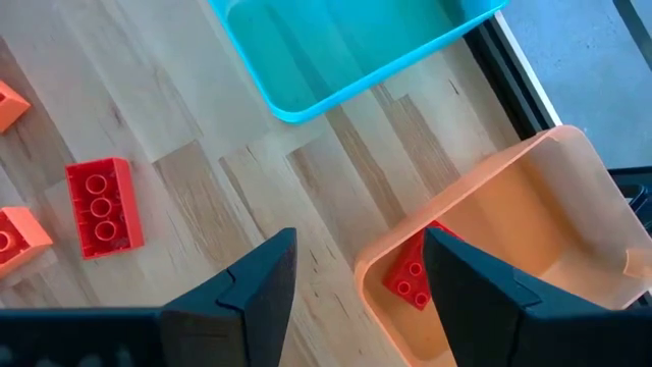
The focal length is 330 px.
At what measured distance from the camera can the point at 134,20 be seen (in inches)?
9.89

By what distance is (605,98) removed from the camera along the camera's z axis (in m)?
1.276

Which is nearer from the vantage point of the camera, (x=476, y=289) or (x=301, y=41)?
(x=476, y=289)

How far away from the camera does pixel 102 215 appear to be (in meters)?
0.222

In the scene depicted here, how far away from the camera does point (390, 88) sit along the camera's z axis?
27.6cm

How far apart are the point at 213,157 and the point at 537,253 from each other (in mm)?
282

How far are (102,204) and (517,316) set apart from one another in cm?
25.4

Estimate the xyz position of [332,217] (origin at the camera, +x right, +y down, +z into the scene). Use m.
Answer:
(0.000, 0.027, 0.264)

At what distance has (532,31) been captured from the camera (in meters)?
1.253

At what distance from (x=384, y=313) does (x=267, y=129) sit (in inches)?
6.83

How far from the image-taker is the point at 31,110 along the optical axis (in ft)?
0.780

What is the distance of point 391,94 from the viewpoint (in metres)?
0.276

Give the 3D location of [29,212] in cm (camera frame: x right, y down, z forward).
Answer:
(-21.5, 2.0, 23.1)

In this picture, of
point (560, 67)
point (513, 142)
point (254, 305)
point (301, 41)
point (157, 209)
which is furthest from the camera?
point (560, 67)

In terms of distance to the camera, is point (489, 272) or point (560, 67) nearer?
point (489, 272)

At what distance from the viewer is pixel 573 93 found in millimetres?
1258

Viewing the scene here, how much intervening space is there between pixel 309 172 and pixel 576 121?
1390mm
